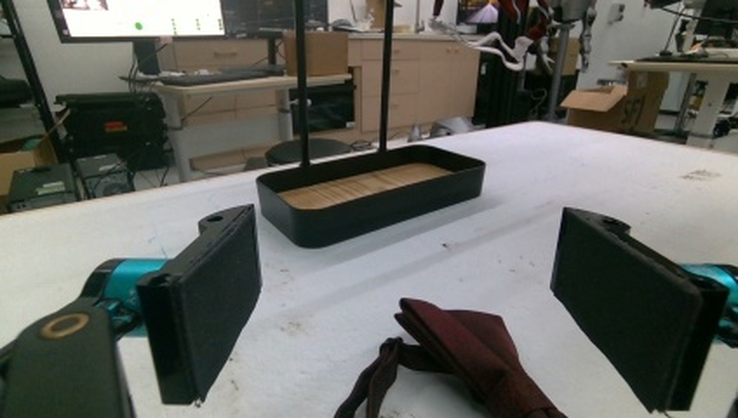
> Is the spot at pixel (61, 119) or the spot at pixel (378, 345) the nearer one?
Looks like the spot at pixel (378, 345).
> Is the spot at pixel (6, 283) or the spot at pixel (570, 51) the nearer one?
Looks like the spot at pixel (6, 283).
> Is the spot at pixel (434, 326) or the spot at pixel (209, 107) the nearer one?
Looks like the spot at pixel (434, 326).
